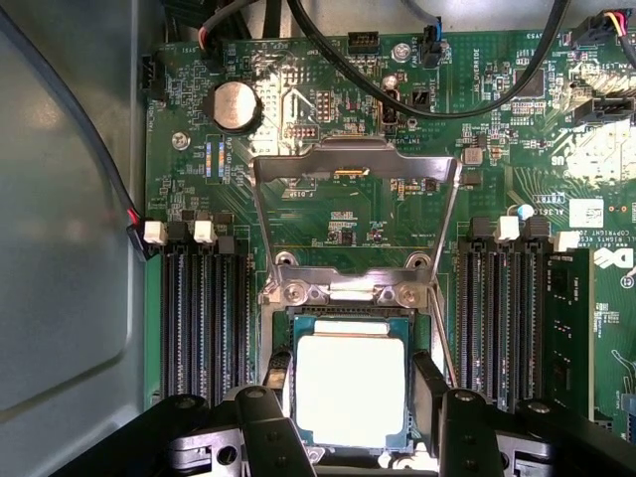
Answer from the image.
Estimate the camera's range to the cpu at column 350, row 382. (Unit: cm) Roughly 15.1 centimeters.
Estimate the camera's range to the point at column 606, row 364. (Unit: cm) Roughly 15.6 centimeters.
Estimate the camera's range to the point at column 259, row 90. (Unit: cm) Roughly 16.8 centimeters.
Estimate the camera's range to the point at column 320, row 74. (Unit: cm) Roughly 16.5 centimeters.
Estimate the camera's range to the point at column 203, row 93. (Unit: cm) Roughly 17.0 centimeters.
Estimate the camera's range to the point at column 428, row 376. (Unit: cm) Roughly 12.5 centimeters.
